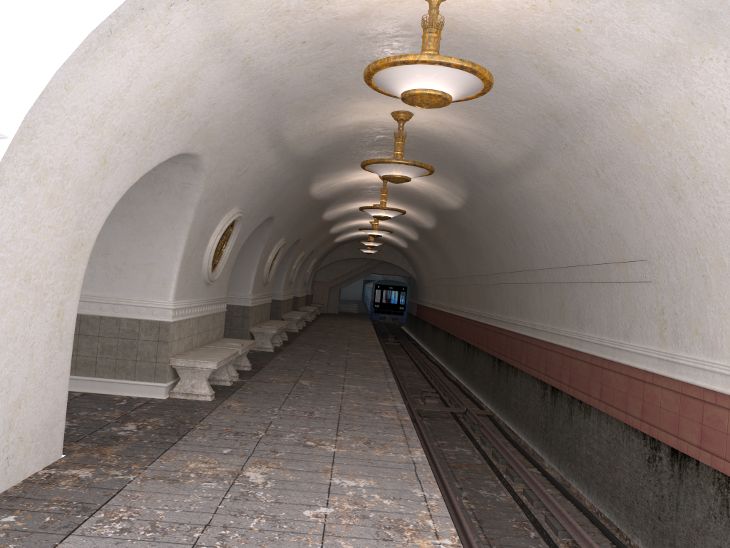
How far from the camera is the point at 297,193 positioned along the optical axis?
1252 centimetres

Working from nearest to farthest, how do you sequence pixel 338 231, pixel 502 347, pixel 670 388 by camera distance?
pixel 670 388 < pixel 502 347 < pixel 338 231

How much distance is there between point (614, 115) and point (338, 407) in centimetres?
492

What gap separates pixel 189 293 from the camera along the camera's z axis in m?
8.74

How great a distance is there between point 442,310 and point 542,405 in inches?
498

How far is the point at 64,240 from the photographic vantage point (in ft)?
15.7

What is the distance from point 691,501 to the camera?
19.9 ft

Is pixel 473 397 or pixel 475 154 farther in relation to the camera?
pixel 473 397

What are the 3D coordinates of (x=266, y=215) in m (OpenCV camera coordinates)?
(-1.86, -1.10, 11.92)

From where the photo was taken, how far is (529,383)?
38.9 ft

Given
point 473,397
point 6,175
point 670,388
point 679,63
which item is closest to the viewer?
point 6,175

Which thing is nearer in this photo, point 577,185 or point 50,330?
point 50,330

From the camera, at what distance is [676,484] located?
20.9 ft

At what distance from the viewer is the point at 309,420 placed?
24.4 ft

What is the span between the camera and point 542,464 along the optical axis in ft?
34.1

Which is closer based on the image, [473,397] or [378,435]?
[378,435]

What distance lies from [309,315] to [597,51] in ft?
71.1

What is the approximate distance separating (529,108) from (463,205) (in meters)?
6.33

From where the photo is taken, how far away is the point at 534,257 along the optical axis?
10923 millimetres

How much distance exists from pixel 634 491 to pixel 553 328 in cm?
344

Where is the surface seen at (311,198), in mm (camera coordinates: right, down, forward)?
(-1174, -1678, 13976)

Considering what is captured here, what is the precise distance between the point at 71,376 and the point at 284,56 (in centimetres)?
492

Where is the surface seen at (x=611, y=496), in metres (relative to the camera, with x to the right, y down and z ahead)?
(3.07, 2.77, 7.87)
